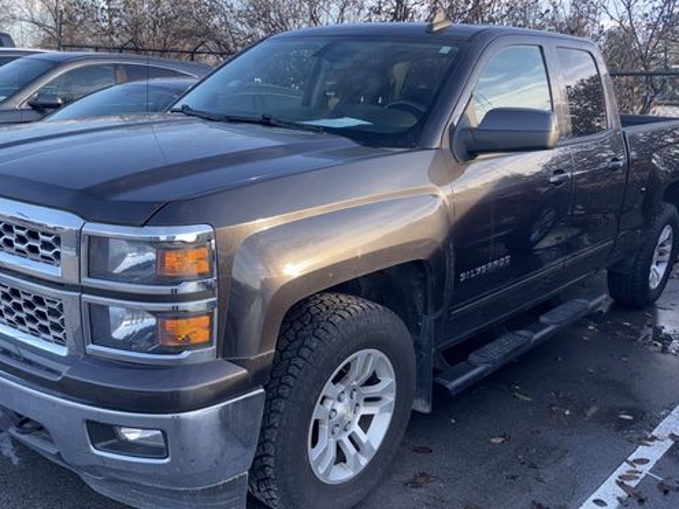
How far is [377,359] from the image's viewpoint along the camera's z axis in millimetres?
2963

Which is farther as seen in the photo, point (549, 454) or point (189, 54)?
point (189, 54)

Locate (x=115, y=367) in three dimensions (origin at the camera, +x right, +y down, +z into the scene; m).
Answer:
(-0.71, 0.36, 2.23)

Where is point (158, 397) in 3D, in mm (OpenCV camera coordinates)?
(-557, 440, 2176)

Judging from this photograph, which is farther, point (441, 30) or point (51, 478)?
point (441, 30)

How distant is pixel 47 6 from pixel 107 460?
108 feet

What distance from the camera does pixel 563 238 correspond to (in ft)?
13.8

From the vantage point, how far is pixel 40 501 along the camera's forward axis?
2943 mm

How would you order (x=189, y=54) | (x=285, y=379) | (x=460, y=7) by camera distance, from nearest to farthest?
(x=285, y=379)
(x=460, y=7)
(x=189, y=54)

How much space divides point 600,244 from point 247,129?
8.50ft

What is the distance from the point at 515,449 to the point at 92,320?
7.60 feet

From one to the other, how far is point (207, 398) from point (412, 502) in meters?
1.31

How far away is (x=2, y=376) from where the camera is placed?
2414 mm

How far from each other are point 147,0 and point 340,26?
1633 centimetres

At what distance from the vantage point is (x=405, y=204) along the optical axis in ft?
9.67

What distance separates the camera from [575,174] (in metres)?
4.17

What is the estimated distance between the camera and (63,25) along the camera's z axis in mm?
21529

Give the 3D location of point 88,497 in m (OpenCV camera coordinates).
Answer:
(-1.07, 1.04, 3.01)

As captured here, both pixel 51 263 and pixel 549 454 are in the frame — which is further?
pixel 549 454

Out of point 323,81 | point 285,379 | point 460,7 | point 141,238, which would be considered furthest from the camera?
point 460,7

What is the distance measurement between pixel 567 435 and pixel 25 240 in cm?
288

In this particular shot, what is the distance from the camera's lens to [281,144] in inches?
117

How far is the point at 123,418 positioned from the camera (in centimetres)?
220
